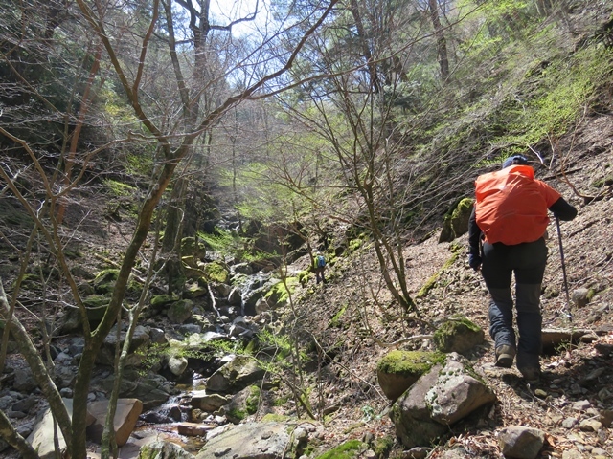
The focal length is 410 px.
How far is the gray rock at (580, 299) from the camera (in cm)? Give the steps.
Edges: (580, 287), (580, 307)
True size: about 18.7 cm
Size in the image = 307 - 287 = 20 px
Depth = focal length * true size / size in the image = 410 * 18.7 / 20 = 383.4 cm
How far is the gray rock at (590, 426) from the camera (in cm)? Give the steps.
Edges: (578, 425), (602, 425)
True size: about 12.9 cm
Size in the image = 602 - 578 = 24 px
Depth = focal length * true size / size in the image = 410 * 12.9 / 24 = 220.4 cm
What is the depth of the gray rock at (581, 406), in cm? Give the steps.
Edges: (572, 406), (590, 404)
True size: about 10.9 cm
Size in the image = sqrt((590 - 572)^2 + (406 - 404)^2) = 18 px
Depth = focal length * true size / size in the image = 410 * 10.9 / 18 = 248.3 cm
